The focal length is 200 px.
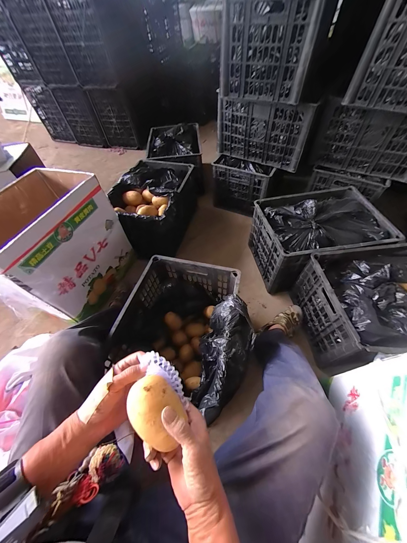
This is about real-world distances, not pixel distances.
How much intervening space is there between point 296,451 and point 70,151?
2.668 metres

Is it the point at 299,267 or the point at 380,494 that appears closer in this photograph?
the point at 380,494

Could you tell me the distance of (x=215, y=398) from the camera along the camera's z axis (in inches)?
19.83

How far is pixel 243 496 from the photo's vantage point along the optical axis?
323mm

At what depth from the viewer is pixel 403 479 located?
30.5 cm

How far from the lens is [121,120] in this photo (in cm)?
170.8

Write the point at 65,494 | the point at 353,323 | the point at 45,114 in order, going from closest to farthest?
1. the point at 65,494
2. the point at 353,323
3. the point at 45,114

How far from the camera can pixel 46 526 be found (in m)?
0.306

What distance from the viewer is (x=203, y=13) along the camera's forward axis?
6.021ft

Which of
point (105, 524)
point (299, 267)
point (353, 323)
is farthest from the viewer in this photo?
point (299, 267)

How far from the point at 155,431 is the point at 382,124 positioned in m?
1.237

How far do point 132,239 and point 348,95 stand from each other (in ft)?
3.459

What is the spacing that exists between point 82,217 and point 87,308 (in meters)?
0.389

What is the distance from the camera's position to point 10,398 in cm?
64.6

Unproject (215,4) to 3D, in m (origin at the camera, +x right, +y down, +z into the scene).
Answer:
(0.103, -2.267, 1.734)

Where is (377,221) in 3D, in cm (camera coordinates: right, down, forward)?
(69.4, -19.8, 81.5)

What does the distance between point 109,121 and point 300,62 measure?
5.603 feet

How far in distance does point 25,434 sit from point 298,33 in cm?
125.1

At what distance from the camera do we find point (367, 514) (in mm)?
334

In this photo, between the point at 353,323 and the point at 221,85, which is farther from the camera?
the point at 221,85

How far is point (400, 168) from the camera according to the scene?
0.880 meters

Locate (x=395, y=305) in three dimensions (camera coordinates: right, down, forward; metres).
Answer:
(0.577, 0.104, 0.614)

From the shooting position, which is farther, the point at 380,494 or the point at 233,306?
the point at 233,306
